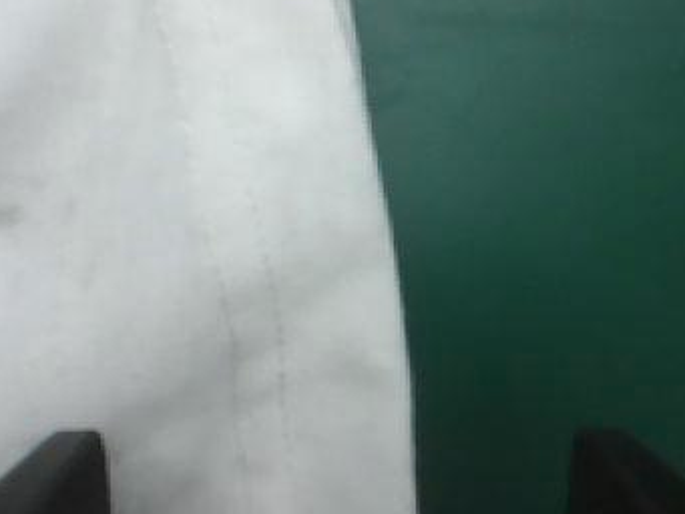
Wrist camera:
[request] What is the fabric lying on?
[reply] The white fabric is lying on a dark green surface.
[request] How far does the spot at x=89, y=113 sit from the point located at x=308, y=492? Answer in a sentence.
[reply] The actual distance between the point located at x=308, y=492 and the spot at x=89, y=113 is close to 59 mm.
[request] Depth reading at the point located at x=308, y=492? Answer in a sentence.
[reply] From the look of it, the point located at x=308, y=492 is 139 mm from the camera.
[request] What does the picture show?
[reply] A blurry close-up of white fabric with faint stitching lying on a dark green surface, with dark gripper tips at the bottom corners.
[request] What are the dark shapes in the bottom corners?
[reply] The gripper's fingertips
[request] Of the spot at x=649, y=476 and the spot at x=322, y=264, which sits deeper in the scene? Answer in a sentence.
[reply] Of the spot at x=649, y=476 and the spot at x=322, y=264, the camera is farther from the spot at x=322, y=264.
